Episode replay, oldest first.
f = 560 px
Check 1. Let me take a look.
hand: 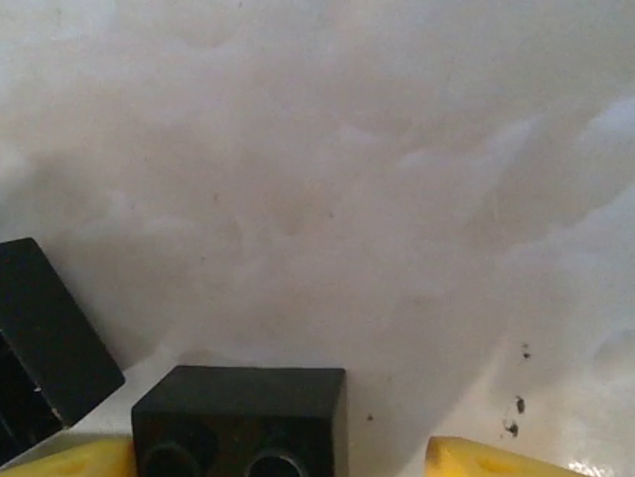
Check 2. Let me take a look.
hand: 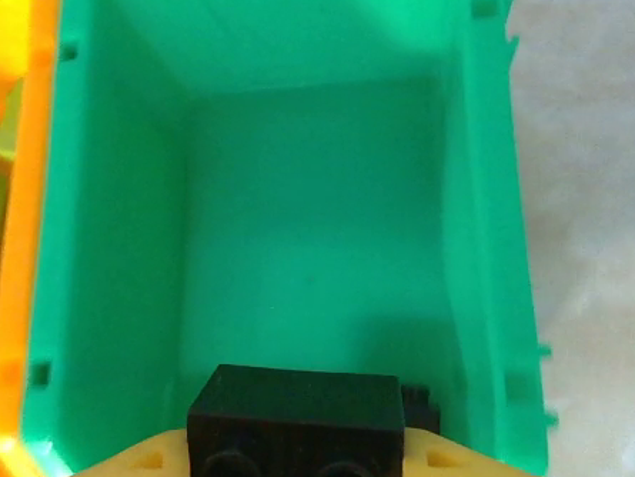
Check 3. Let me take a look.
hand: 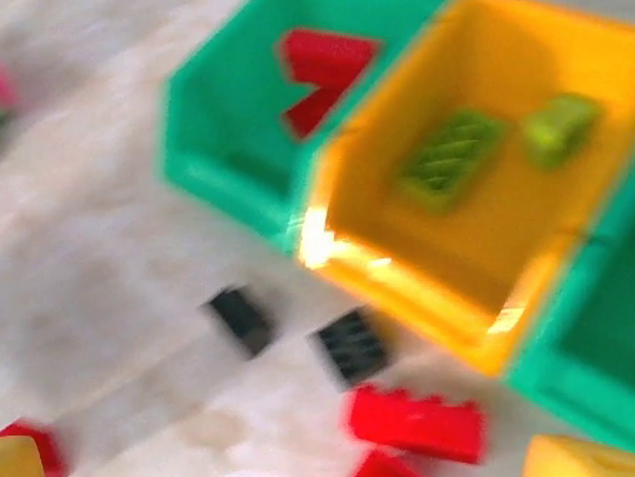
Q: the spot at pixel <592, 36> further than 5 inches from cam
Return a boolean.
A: True
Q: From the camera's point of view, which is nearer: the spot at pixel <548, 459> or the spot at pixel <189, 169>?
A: The spot at pixel <548, 459>
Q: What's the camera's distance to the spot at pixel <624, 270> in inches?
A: 12.0 inches
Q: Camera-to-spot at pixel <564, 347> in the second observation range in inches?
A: 7.6 inches
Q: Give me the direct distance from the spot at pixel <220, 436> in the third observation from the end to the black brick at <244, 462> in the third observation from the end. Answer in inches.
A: 0.2 inches
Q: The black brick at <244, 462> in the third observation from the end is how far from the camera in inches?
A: 3.3 inches
